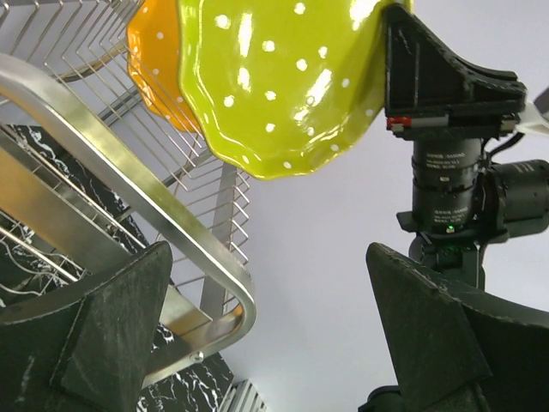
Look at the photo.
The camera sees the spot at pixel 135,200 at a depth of 5.9 inches.
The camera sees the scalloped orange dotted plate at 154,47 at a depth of 16.7 inches.
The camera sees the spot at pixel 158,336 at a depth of 26.5 inches.
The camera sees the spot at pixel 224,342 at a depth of 8.3 inches.
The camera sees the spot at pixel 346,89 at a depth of 11.2 inches.
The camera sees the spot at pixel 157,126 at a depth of 30.5 inches.
